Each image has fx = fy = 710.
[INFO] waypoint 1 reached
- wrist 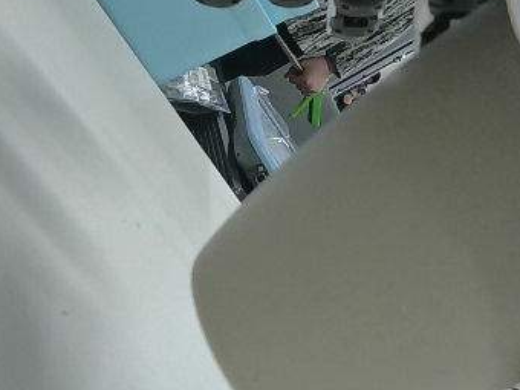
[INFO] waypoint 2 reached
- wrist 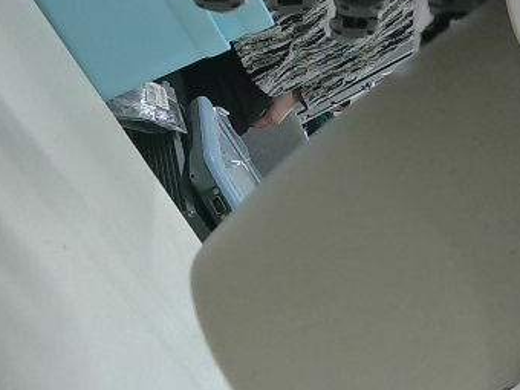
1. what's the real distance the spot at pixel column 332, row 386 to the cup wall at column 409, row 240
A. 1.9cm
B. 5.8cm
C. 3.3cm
C
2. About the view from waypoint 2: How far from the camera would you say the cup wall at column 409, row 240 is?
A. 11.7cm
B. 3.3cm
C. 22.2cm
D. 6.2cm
A
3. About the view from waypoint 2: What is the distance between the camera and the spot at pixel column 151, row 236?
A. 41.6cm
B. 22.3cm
A
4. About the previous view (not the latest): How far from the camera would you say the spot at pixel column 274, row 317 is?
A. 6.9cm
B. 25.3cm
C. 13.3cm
C
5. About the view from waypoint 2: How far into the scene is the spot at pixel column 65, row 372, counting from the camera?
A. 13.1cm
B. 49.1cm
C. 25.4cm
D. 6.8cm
C
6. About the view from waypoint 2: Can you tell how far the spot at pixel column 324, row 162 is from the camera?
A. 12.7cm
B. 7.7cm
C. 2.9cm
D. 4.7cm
A
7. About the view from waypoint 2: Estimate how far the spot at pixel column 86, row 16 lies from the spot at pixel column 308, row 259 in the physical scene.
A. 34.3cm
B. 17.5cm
A
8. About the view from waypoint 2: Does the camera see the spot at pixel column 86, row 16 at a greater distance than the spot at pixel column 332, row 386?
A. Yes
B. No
A
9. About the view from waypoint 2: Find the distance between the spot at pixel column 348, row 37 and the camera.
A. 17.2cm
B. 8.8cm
A
